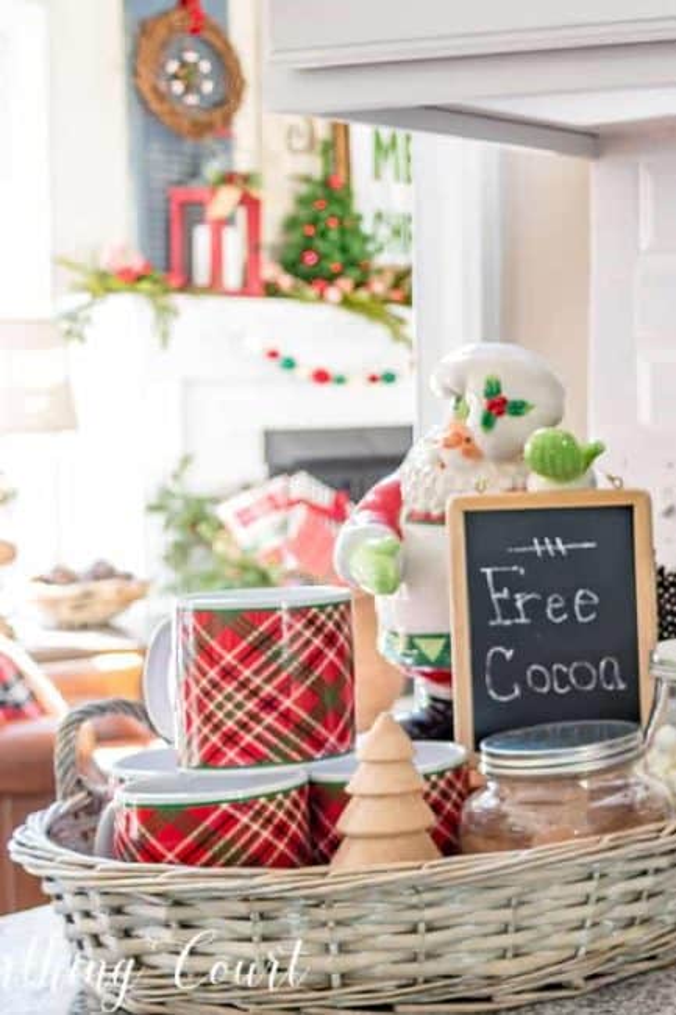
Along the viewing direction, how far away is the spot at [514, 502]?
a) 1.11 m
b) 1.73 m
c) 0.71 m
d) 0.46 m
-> b)
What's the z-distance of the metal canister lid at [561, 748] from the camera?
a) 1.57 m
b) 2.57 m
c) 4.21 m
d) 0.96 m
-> a)
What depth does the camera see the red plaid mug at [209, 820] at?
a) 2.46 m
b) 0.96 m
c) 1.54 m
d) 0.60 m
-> c)
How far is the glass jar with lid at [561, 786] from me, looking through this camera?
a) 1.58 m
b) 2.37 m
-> a)
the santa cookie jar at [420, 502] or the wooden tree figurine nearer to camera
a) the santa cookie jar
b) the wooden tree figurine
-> b)
